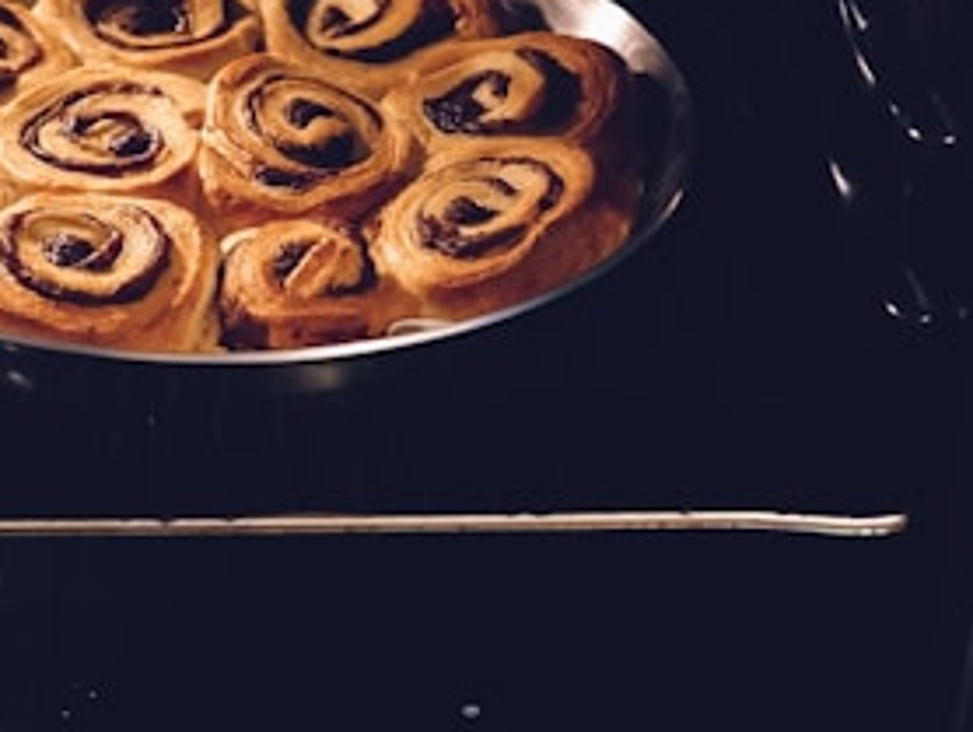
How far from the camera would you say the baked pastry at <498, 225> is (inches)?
42.7 inches, roughly.
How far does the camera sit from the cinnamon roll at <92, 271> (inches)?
The depth is 42.6 inches.
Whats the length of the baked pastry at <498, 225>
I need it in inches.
It's 2.5 inches long.
